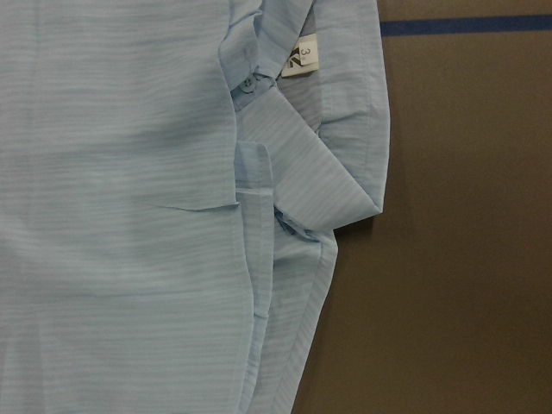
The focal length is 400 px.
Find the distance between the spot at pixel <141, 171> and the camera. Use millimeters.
271 millimeters.
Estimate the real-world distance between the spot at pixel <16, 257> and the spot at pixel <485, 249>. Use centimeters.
31.3 centimeters.
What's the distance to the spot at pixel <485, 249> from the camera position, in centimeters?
24.1 centimeters.
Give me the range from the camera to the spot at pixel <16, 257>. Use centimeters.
28.2 centimeters.
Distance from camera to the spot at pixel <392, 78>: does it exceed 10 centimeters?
Yep.
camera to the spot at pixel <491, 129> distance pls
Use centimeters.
24.4 centimeters.
